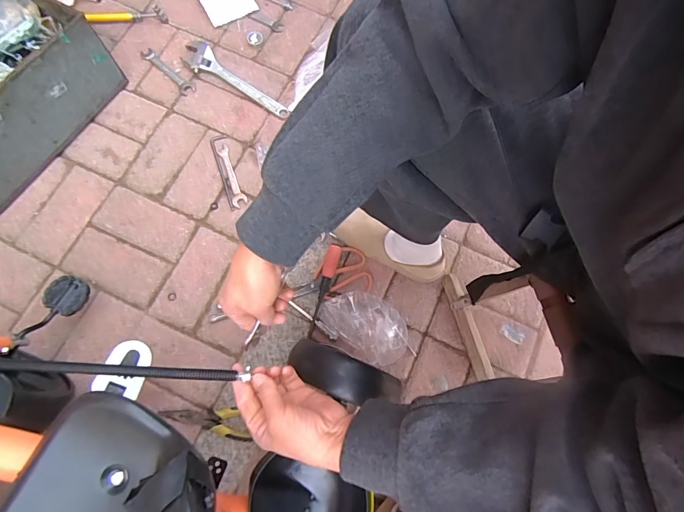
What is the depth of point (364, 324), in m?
0.694
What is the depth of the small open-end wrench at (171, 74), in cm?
86.2
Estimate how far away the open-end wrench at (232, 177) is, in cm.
80.6
